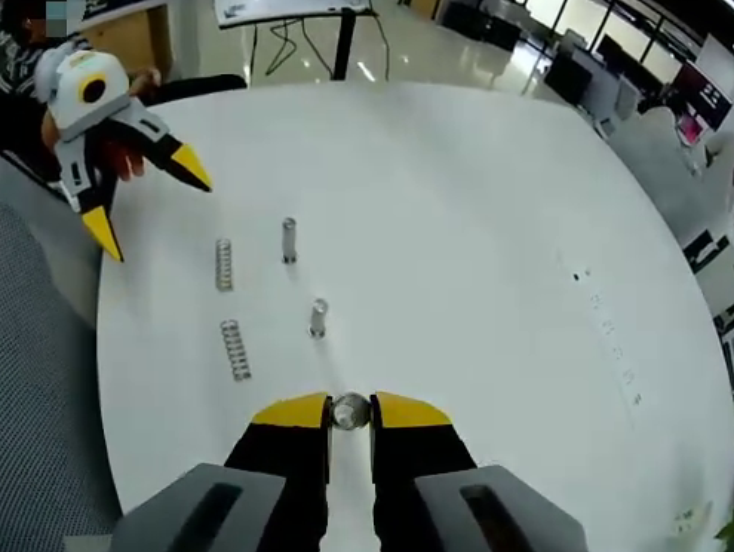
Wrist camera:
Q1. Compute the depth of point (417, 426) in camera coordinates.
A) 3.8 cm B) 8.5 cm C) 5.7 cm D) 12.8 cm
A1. B)

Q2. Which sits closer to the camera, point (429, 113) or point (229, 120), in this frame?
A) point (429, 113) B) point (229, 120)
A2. B)

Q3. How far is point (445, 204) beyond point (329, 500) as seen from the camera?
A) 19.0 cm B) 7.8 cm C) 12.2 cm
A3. A)

